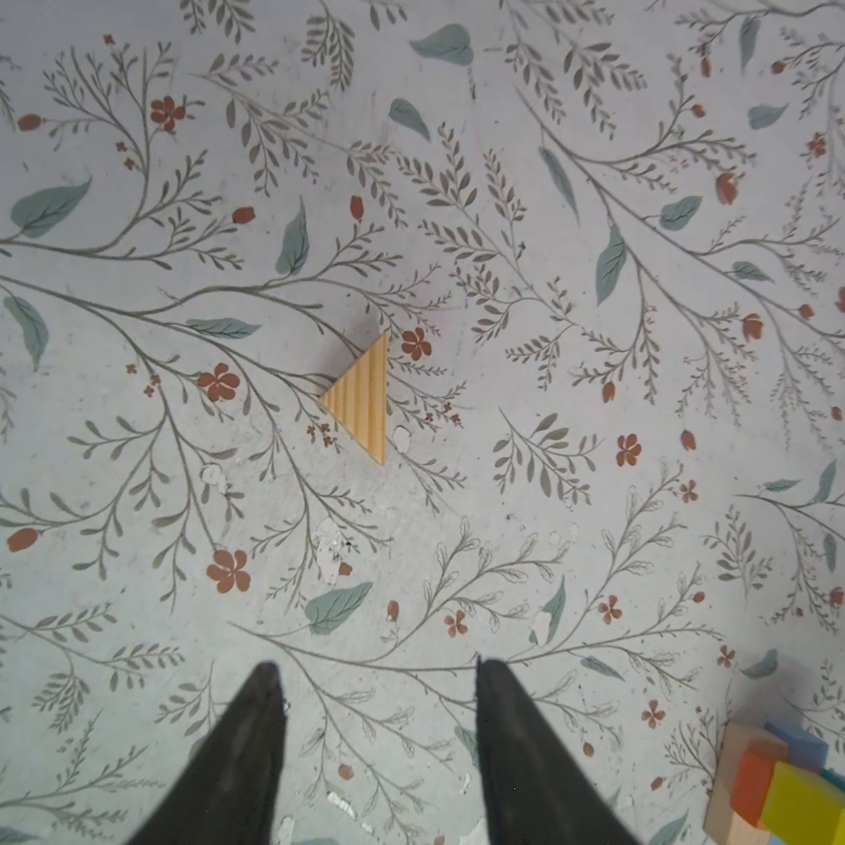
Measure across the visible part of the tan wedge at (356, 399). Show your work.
Real span ≈ 2.7 cm
Edge pixels: (323, 399), (386, 399)
Apparent span = 386 - 323 = 63 px
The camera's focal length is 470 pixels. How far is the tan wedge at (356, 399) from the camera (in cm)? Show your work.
Distance = focal length × real span / apparent span = 470 × 2.7 / 63 = 20.1 cm
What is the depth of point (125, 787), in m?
0.198
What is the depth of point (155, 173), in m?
0.198
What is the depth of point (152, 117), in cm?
19.7
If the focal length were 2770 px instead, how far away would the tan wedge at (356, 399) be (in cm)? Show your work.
Distance = focal length × real span / apparent span = 2770 × 2.7 / 63 = 118.7 cm
